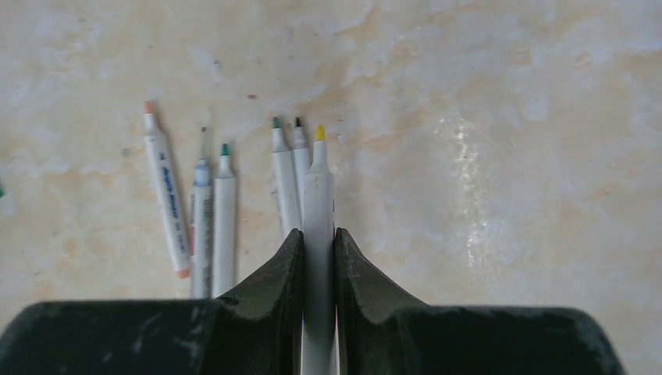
Tell me the distance from the viewpoint to pixel column 411, row 78. Answer in meters. Around 0.183m.
Between pixel column 563, row 166 and pixel column 58, row 184, which is further from where the shot was taken? Pixel column 58, row 184.
Work out how far pixel column 167, row 137 is from the camera's viewpoint. Answer in meters. Around 0.211m.
